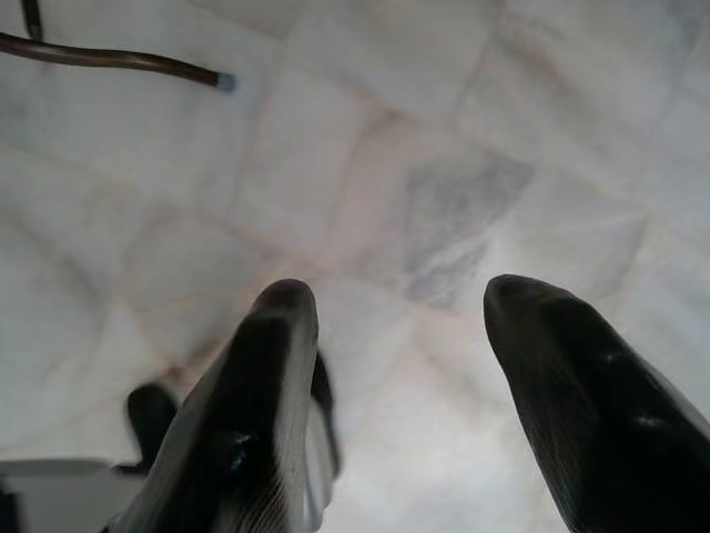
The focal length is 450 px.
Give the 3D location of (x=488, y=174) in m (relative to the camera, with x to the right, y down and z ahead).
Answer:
(0.203, -0.134, 0.671)

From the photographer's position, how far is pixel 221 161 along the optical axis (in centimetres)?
68.2

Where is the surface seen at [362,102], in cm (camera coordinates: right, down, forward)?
(1.3, -24.8, 68.7)

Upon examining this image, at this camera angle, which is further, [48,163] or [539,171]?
[48,163]

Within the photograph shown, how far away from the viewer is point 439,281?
66.0 centimetres

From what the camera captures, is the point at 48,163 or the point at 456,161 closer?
the point at 456,161

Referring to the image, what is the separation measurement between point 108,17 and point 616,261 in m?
0.940

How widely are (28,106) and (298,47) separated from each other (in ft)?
1.671

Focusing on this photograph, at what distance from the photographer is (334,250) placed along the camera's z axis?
0.666m

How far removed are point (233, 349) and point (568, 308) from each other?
0.055 meters

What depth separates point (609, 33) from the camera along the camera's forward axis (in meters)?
0.728

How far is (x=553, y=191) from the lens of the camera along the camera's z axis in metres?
0.668

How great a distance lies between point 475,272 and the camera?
660mm

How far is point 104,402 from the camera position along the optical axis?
2.128ft

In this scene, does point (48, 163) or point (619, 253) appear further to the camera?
point (48, 163)

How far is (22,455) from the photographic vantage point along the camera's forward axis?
2.122 ft

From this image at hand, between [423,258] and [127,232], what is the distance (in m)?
0.451

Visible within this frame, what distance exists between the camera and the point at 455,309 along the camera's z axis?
0.656 metres

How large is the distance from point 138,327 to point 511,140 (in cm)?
62.4

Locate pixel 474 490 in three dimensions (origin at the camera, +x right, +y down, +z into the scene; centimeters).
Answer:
(17.3, 32.4, 63.9)

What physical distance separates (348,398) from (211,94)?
20.10 inches
